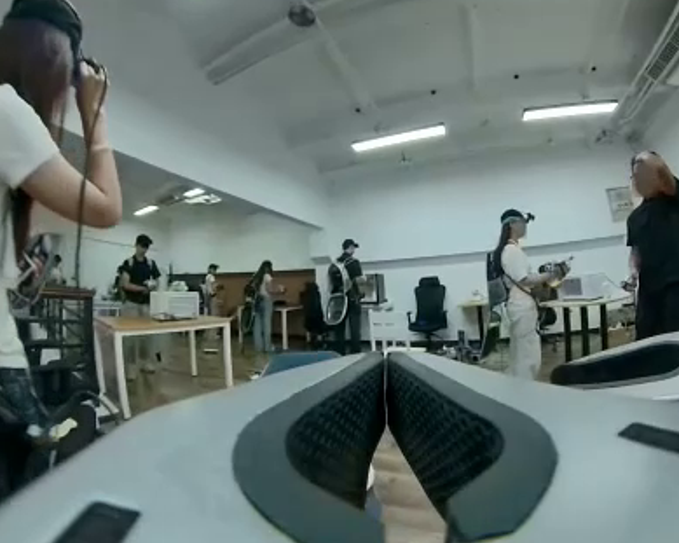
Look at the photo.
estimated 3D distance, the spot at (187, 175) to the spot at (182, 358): 8.5 feet
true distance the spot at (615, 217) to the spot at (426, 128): 10.4 feet
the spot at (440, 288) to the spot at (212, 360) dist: 11.1 feet
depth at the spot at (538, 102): 7.2 feet
